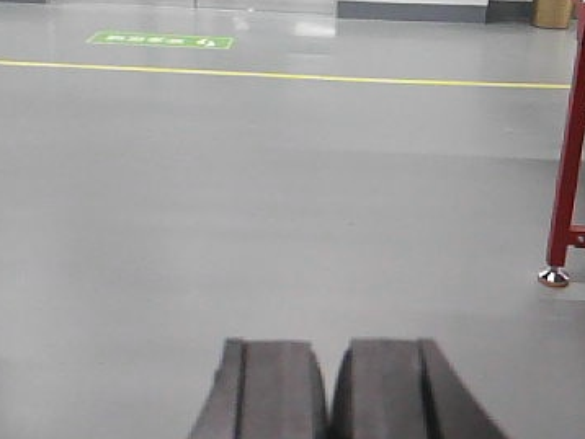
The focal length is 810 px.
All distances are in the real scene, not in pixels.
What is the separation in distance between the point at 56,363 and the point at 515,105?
2.359 meters

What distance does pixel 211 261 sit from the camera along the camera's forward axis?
2103 mm

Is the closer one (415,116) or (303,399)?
(303,399)

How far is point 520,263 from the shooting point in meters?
2.119

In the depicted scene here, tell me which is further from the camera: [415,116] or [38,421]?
[415,116]

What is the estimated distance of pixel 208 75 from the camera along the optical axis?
3.735 m

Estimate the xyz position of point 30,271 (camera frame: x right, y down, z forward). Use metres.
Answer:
(-0.648, 0.129, 2.047)

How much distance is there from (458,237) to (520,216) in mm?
265

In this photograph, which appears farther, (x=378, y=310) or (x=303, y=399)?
(x=378, y=310)

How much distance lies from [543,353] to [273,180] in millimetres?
1127

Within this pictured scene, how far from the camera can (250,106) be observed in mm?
3315

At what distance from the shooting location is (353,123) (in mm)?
3150

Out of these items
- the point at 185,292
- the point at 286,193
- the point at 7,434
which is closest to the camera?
the point at 7,434

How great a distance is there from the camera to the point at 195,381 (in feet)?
5.432

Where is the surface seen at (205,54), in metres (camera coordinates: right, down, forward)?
(-0.440, -0.840, 4.077)

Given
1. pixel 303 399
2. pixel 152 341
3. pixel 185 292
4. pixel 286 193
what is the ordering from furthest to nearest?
pixel 286 193 → pixel 185 292 → pixel 152 341 → pixel 303 399

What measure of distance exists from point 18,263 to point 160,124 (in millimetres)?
1122

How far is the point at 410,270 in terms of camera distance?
208.4 cm

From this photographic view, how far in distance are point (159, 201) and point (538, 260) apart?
1111 mm

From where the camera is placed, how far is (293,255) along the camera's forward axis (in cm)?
214.6

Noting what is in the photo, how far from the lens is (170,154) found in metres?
2.799

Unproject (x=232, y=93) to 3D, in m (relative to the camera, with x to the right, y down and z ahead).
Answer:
(-0.255, -0.546, 3.475)

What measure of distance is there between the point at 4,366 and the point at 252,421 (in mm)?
1723
